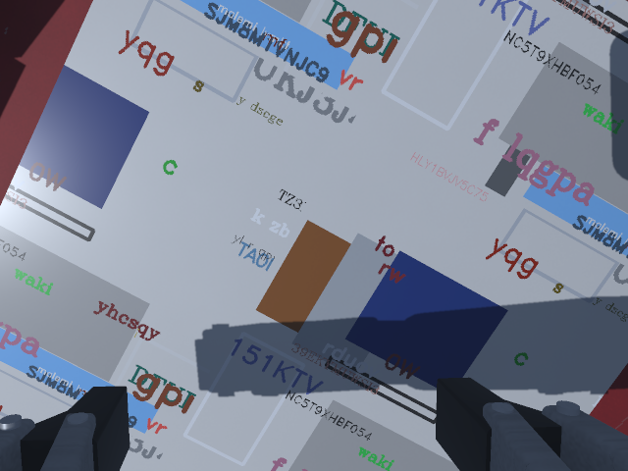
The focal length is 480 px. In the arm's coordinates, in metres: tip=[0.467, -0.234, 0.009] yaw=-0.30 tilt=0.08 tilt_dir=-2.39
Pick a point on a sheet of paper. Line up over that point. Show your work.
Sheet of paper: pixel (317, 229)
Spot straight below the gripper: (278, 363)
Error right in the image ≈ 0.013 m
Error up in the image ≈ 0.047 m
Image right, in the arm's axes = (cos(yaw), sin(yaw)) = (cos(-0.30), sin(-0.30)) = (0.955, -0.296)
Image up, in the arm's axes = (-sin(yaw), cos(yaw)) = (0.296, 0.955)
Move = error right × image right + error up × image up = 0.013 × (0.955, -0.296) + 0.047 × (0.296, 0.955) = (0.026, 0.041) m
New position = tip + move = (0.467, -0.234) + (0.026, 0.041) = (0.493, -0.193) m
Length of the move = √(0.026² + 0.041²) = 0.049 m
Lined up before the move (within 0.02 m)? 0.049 ≥ 0.02, so no
